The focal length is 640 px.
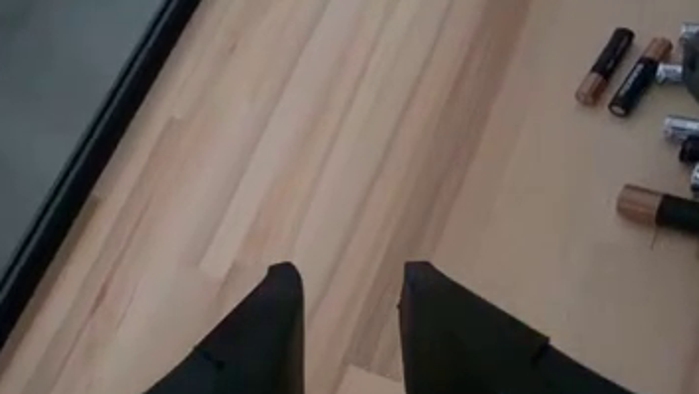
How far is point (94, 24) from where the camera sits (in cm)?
220.3

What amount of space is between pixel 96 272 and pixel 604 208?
0.31 m

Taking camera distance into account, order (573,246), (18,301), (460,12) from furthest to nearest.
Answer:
(18,301)
(460,12)
(573,246)

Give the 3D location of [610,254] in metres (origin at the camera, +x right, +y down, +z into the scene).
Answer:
(0.114, 0.025, 0.296)

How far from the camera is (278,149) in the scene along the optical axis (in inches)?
15.99

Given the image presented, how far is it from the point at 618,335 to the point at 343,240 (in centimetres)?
14.1

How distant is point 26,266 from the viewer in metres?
0.43

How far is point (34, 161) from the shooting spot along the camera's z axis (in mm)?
1955

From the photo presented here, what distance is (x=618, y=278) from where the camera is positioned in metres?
0.29

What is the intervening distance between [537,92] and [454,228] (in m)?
0.09

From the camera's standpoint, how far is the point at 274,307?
0.09m

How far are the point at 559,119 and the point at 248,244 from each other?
18.4cm

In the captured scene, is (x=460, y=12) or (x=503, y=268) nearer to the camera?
(x=503, y=268)

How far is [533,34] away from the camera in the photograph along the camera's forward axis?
370 millimetres

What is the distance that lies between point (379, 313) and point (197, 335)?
11.1 centimetres

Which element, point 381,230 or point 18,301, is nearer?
point 381,230

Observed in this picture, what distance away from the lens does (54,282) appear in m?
0.43

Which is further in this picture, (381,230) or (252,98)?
(252,98)

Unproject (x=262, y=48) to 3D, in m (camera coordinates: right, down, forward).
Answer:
(-0.064, -0.108, 0.460)

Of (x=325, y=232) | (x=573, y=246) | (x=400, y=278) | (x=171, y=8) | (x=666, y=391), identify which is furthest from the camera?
(x=171, y=8)

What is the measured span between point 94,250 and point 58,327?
0.186 ft

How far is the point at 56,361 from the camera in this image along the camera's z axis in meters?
0.40

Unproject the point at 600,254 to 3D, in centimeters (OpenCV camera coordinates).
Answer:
(11.0, 2.5, 29.8)
